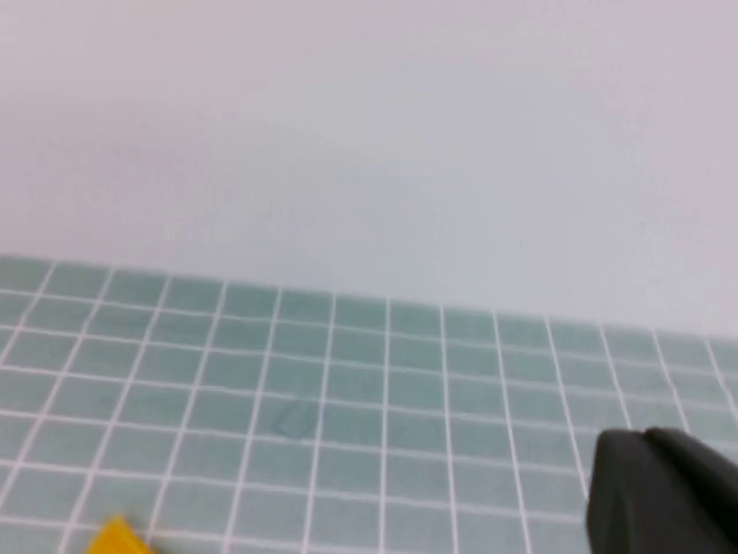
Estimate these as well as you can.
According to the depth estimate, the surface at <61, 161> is 52 cm from the camera.
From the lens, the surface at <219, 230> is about 57 cm away.
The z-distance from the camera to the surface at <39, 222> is 57 cm.
